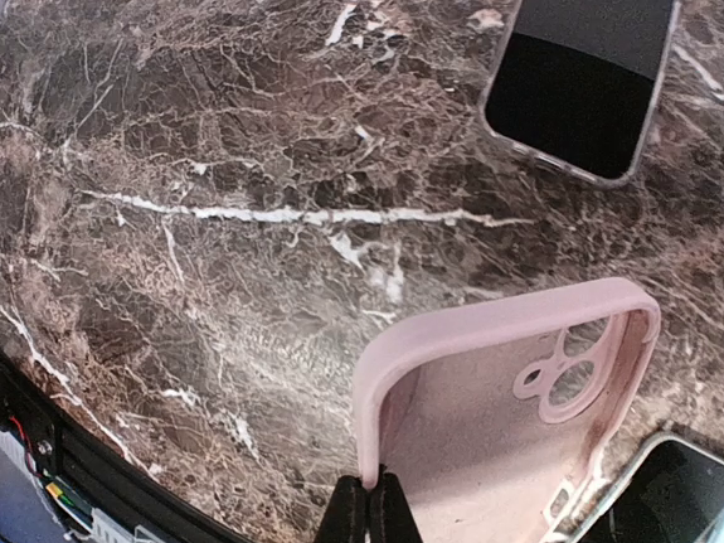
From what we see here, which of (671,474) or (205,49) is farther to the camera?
(205,49)

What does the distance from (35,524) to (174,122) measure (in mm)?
470

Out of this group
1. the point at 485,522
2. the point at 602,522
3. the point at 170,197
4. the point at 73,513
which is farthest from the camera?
the point at 73,513

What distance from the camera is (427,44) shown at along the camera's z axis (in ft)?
0.60

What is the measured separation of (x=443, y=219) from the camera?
0.624ft

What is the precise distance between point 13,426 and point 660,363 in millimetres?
506

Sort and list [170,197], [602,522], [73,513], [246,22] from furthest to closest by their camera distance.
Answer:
[73,513] → [170,197] → [246,22] → [602,522]

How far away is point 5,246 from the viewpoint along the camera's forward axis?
294mm

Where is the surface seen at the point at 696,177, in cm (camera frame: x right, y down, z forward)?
(15.4, -4.4, 15.4)

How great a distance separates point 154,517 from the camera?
26.4 centimetres

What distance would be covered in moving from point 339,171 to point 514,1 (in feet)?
0.39

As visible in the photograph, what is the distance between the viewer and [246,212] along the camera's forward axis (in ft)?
0.71

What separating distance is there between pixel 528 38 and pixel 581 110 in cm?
4.0

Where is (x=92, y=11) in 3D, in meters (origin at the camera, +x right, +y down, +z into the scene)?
(-0.207, -0.199, 0.246)

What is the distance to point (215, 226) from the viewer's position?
224 mm

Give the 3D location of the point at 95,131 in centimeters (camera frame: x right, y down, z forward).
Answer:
(-18.4, -9.6, 24.8)

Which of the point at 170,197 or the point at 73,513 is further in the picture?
the point at 73,513

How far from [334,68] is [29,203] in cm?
27.3

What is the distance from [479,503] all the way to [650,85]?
186 mm

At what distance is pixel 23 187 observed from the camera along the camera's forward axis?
0.28m

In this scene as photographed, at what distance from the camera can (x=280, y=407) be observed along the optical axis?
0.730 ft

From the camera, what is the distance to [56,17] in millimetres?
260

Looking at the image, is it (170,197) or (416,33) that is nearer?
(416,33)
